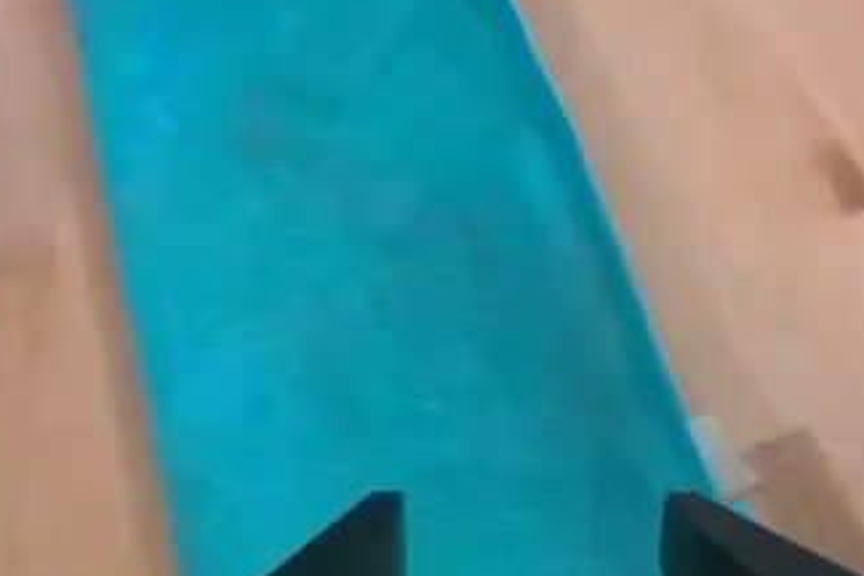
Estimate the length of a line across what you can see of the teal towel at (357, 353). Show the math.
Real size ≈ 14.0 cm
Edge pixels: (150, 397), (638, 296)
Size in pixels = √((638 − 150)² + (397 − 296)²) = 498 px
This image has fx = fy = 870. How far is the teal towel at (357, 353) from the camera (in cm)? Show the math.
Distance = focal length × real size / size in pixels = 870 × 14.0 / 498 = 24.5 cm
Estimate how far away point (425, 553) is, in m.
0.219
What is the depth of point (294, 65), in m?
0.272
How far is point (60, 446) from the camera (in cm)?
25.2
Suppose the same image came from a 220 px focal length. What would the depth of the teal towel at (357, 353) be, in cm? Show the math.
Distance = focal length × real size / size in pixels = 220 × 14.0 / 498 = 6.2 cm
